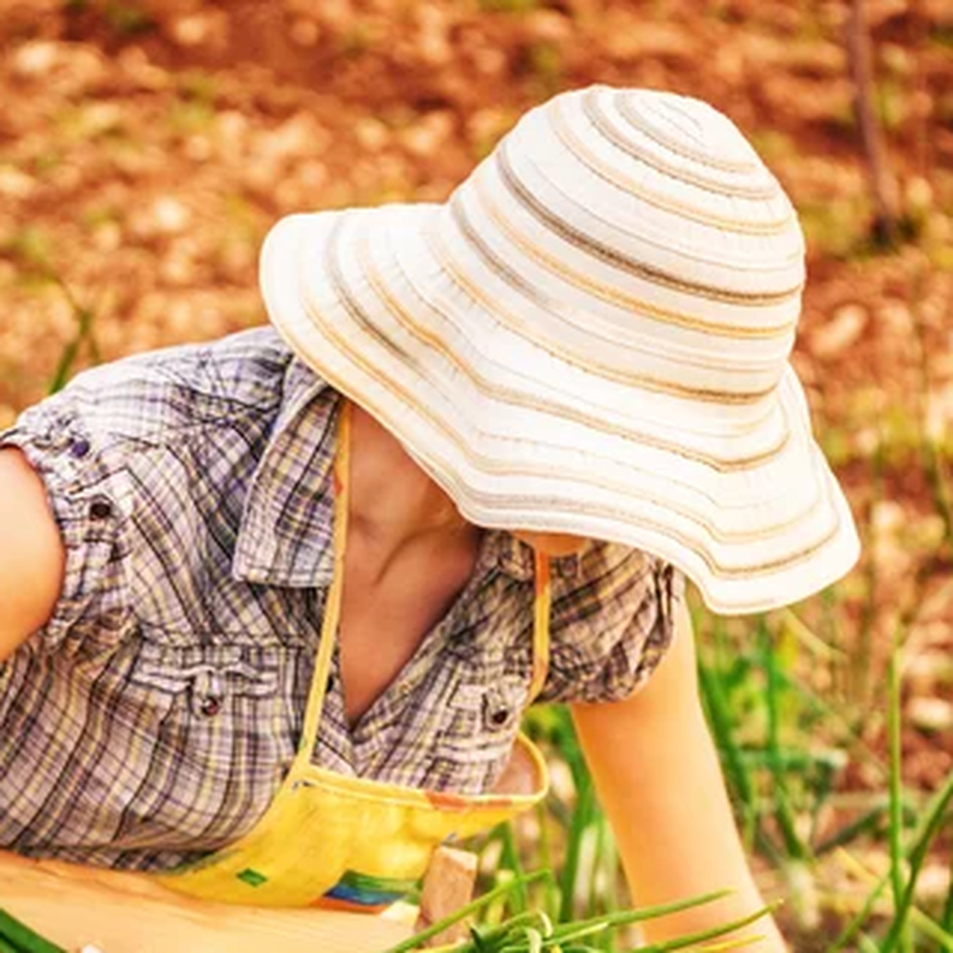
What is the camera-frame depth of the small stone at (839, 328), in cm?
482.0
